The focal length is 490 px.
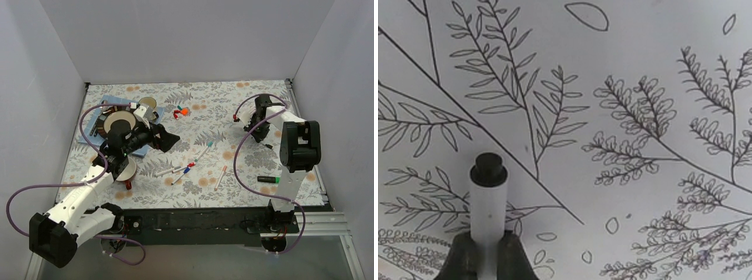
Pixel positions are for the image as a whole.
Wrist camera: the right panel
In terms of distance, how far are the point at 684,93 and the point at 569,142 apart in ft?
0.10

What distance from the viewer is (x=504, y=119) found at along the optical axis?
0.404 feet

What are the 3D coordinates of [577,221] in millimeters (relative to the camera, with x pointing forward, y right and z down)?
(150, 4, 25)

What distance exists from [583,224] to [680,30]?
63 millimetres

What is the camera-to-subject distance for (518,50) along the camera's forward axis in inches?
4.46

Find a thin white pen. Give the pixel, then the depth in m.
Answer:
(488, 200), 0.127 m

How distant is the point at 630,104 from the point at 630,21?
0.02 meters

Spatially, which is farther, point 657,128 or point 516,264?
point 657,128

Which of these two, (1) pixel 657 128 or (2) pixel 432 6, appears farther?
(1) pixel 657 128

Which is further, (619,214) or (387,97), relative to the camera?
(619,214)

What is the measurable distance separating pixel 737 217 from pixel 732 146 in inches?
1.21

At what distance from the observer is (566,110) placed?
126 millimetres

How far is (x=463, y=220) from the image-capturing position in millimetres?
141

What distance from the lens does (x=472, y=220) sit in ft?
0.44

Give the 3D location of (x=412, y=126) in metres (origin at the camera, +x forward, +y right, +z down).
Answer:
(0.119, -0.038, -0.003)

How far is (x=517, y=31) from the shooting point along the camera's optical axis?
11.1 centimetres

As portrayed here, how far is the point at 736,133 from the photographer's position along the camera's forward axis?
142 mm

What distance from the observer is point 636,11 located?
11.5 cm
